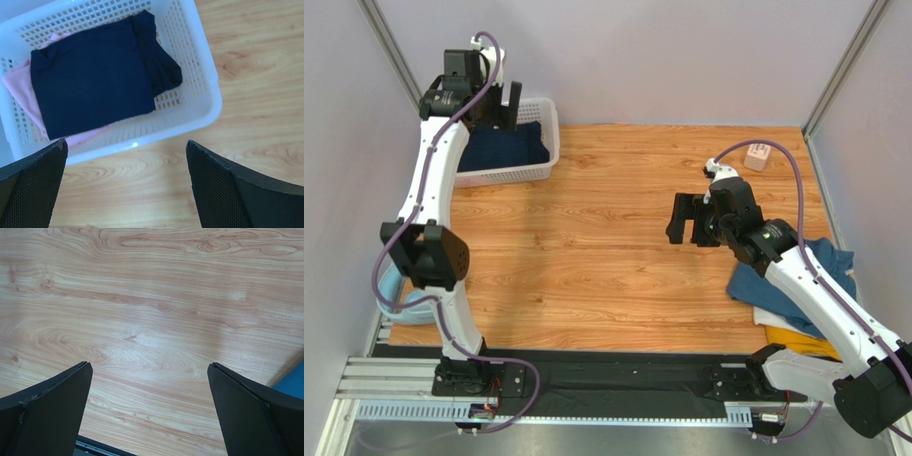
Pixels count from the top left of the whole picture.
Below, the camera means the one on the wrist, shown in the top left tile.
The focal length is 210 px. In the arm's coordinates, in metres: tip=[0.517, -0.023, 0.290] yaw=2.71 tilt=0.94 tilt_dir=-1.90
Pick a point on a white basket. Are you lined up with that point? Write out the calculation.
White basket: at (211, 102)
Spot straight below the gripper: (142, 135)
Error right in the image: about 0.106 m
Error up in the image: about 0.052 m
Image right, in the arm's axes = (cos(yaw), sin(yaw)) = (cos(2.71), sin(2.71)) = (-0.908, 0.418)
Image up, in the arm's axes = (-sin(yaw), cos(yaw)) = (-0.418, -0.908)
Move = error right * image right + error up * image up = 0.106 * (-0.908, 0.418) + 0.052 * (-0.418, -0.908) = (-0.118, -0.003) m
Goal = tip + move = (0.517, -0.023) + (-0.118, -0.003) = (0.399, -0.026) m
Length of the move = sqrt((-0.118)^2 + (-0.003)^2) = 0.118 m
Lined up (within 0.02 m)? 0.118 >= 0.02, so no
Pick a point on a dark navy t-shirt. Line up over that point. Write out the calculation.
Dark navy t-shirt: at (92, 90)
Spot straight below the gripper: (142, 135)
Error right in the image: about -0.099 m
Error up in the image: about 0.083 m
Image right, in the arm's axes = (cos(yaw), sin(yaw)) = (cos(2.71), sin(2.71)) = (-0.908, 0.418)
Image up, in the arm's axes = (-sin(yaw), cos(yaw)) = (-0.418, -0.908)
Move = error right * image right + error up * image up = -0.099 * (-0.908, 0.418) + 0.083 * (-0.418, -0.908) = (0.055, -0.117) m
Goal = tip + move = (0.517, -0.023) + (0.055, -0.117) = (0.572, -0.140) m
Length of the move = sqrt(0.055^2 + (-0.117)^2) = 0.129 m
Already lined up (within 0.02 m)? 0.129 >= 0.02, so no
